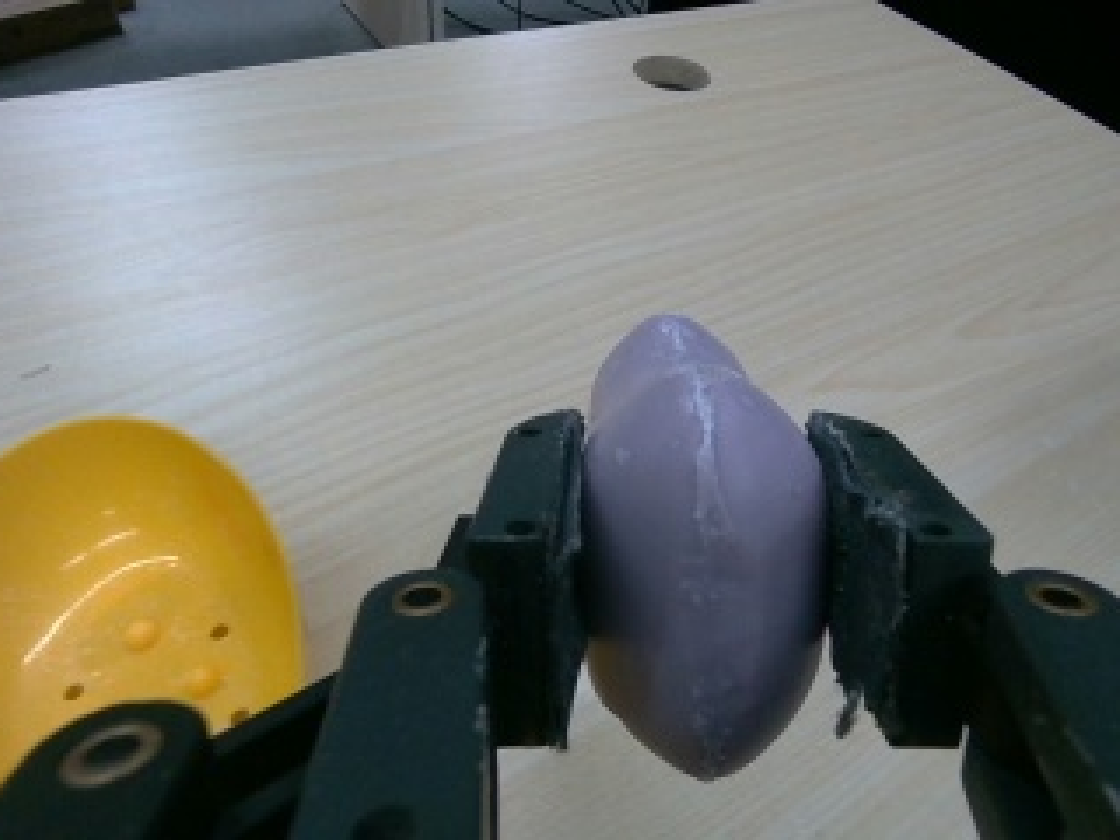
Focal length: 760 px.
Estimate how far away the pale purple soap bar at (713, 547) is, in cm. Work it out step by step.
Physical span ≈ 2.6 cm
Edge pixels: (589, 547), (820, 547)
Span in the image = 820 − 589 = 231 px
Depth = focal length × physical span / span in the image = 760 × 2.6 / 231 = 8.6 cm
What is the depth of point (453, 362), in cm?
29.4
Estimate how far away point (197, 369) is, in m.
0.274
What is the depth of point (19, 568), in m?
0.180
